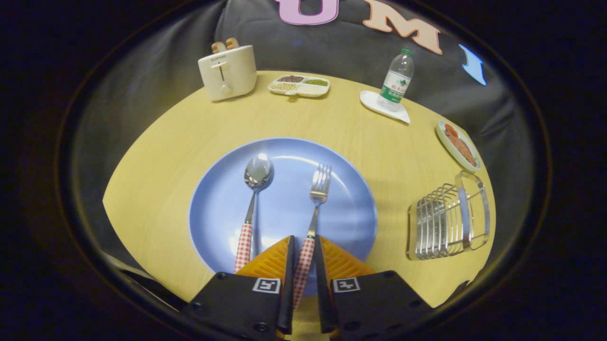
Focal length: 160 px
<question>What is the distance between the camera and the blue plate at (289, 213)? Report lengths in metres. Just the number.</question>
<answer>0.177</answer>
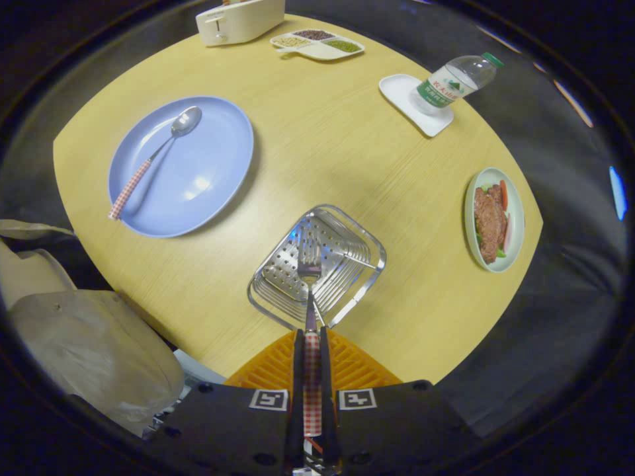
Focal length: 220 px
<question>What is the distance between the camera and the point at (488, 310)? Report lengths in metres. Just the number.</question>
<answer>0.304</answer>
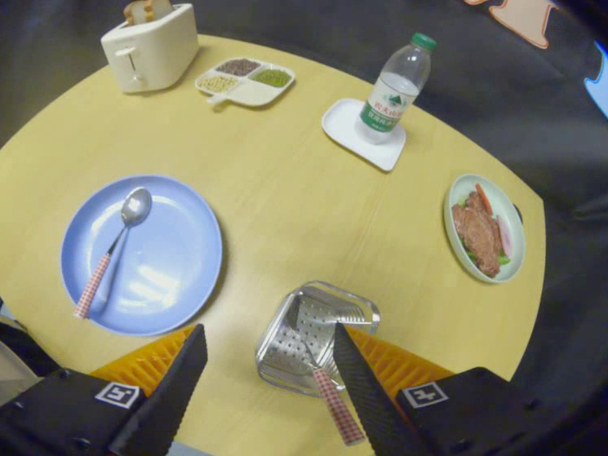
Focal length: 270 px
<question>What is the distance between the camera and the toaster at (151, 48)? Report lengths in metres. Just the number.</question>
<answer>0.283</answer>
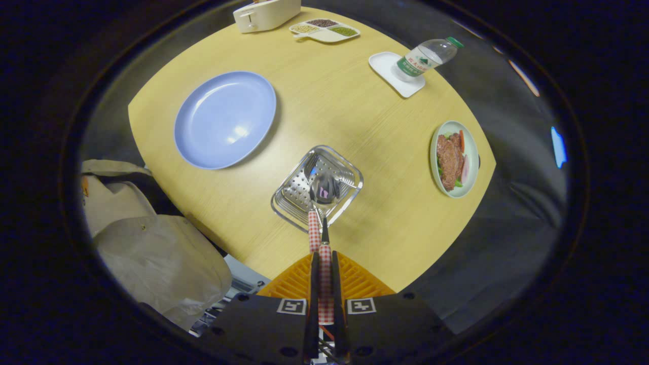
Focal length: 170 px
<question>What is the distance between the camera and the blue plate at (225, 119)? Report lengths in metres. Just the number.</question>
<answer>0.242</answer>
